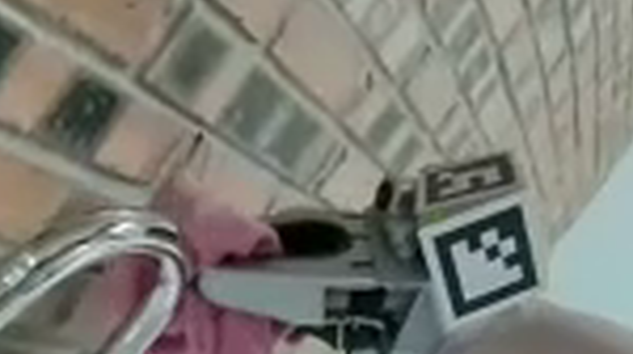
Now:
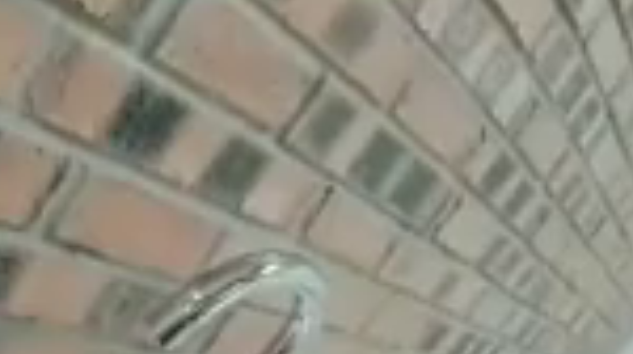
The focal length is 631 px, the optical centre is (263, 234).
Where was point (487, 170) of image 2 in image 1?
[373, 120]
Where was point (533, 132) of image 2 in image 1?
[423, 81]
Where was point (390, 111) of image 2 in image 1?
[267, 48]
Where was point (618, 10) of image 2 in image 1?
out of view
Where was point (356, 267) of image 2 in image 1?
hidden
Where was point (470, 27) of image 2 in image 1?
out of view
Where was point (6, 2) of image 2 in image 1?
out of view
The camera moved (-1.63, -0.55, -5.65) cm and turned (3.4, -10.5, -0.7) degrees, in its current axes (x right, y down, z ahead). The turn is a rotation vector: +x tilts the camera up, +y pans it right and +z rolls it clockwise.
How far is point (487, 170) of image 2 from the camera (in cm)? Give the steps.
Same point in image 1: (373, 120)
Lens distortion: too large to triangulate
Depth ≈ 59.6 cm
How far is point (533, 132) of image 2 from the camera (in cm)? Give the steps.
Same point in image 1: (423, 81)
Lens distortion: too large to triangulate
Depth ≈ 61.0 cm
